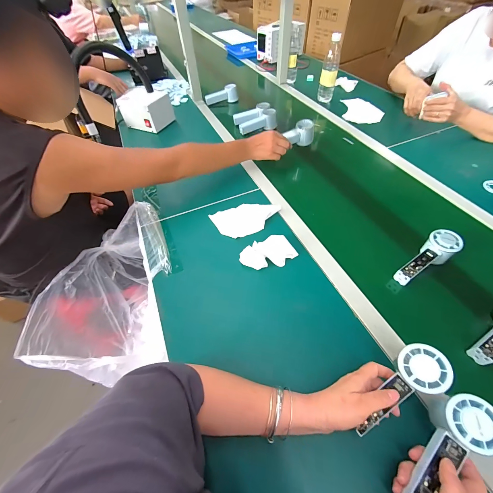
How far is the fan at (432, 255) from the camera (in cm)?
50.4
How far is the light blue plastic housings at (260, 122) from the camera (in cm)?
89.8
